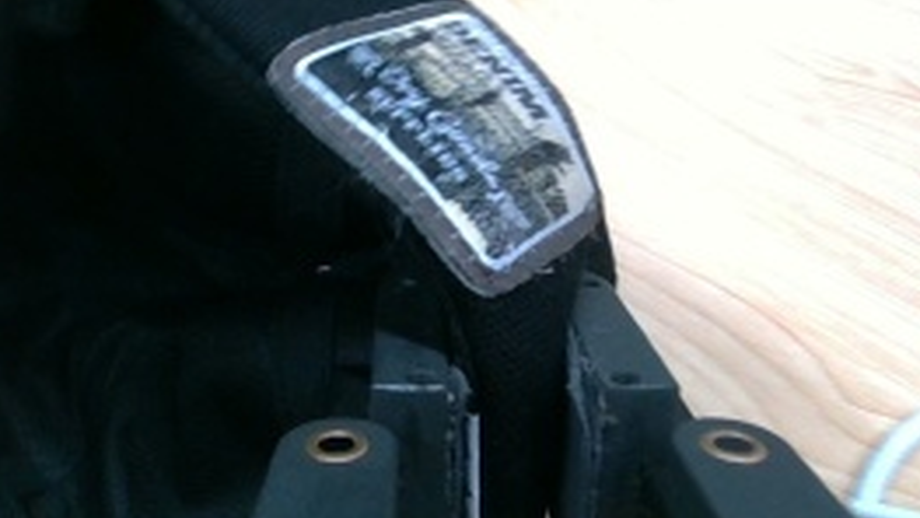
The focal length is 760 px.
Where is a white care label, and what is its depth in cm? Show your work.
Pixel: (411, 85)
Opposite edges: (350, 25), (572, 247)
Span in pixels = √((572 − 350)² + (247 − 25)²) = 314 px
Real span ≈ 3.5 cm
Distance = focal length × real span / span in pixels = 760 × 3.5 / 314 = 8.5 cm
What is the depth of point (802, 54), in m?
0.323
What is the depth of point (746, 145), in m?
0.285
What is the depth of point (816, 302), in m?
0.235
